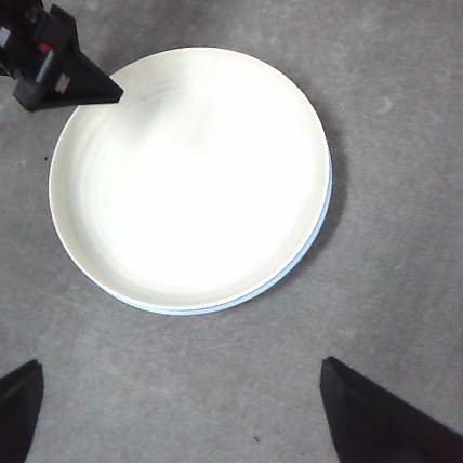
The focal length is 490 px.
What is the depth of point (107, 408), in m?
0.339
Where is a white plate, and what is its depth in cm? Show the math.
Location: (189, 174)
Opposite edges: (90, 277), (295, 84)
Size in pixels = sqrt((295 - 90)^2 + (277 - 84)^2) = 282 px
Actual size ≈ 20.4 cm
Depth = focal length * actual size / size in pixels = 490 * 20.4 / 282 = 35.4 cm
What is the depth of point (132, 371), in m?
0.344
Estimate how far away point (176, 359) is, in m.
0.339
